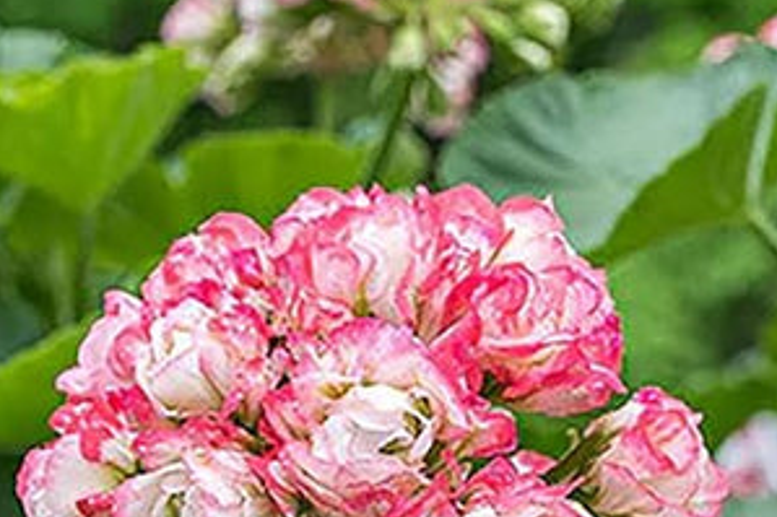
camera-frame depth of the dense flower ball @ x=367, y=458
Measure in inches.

approximately 20.1in

